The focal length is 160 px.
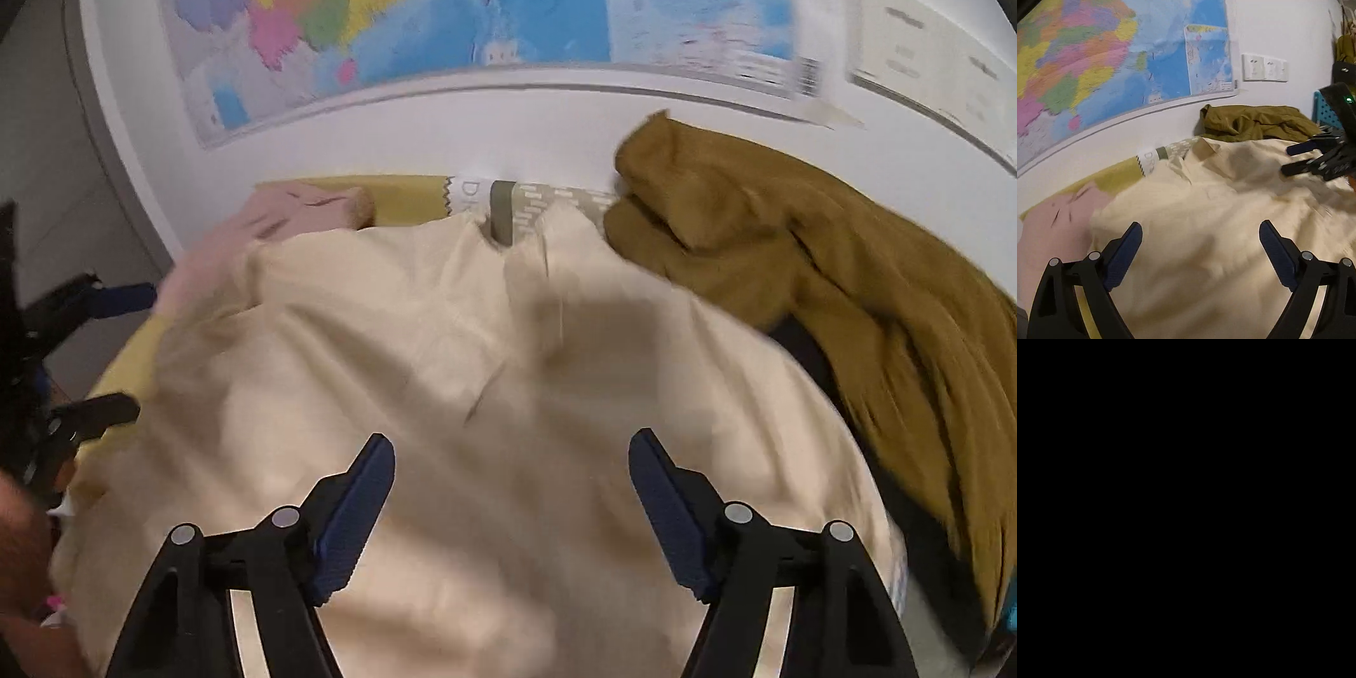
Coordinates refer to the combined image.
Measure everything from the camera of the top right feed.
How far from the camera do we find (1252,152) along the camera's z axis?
0.999 feet

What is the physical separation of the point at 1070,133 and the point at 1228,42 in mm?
430

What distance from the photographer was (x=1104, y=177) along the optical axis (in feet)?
1.085

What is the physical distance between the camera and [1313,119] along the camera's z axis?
656 mm

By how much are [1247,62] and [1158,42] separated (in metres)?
0.249

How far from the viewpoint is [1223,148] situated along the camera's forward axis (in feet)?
1.075

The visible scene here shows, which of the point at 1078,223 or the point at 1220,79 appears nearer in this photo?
the point at 1078,223

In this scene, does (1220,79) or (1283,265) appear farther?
(1220,79)

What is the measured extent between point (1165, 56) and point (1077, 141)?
261 millimetres

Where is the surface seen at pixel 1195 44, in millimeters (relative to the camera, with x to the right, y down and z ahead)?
(13, -285, 287)

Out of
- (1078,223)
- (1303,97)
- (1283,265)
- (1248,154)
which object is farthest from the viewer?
(1303,97)

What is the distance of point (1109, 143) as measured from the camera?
1.075ft

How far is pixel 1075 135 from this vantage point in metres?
0.286

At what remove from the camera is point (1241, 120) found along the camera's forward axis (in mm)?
363

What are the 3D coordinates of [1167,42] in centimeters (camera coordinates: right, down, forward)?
(-4.7, -27.2, 26.4)

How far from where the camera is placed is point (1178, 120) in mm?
374

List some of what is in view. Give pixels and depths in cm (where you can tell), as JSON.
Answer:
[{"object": "large rumpled garment", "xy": [1211, 221]}, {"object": "colourful wall map", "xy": [1095, 60], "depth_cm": 23.0}, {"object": "pale pink folded cloth", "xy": [1051, 209]}, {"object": "white wall", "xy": [1276, 39]}]

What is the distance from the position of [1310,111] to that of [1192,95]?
2.208 feet
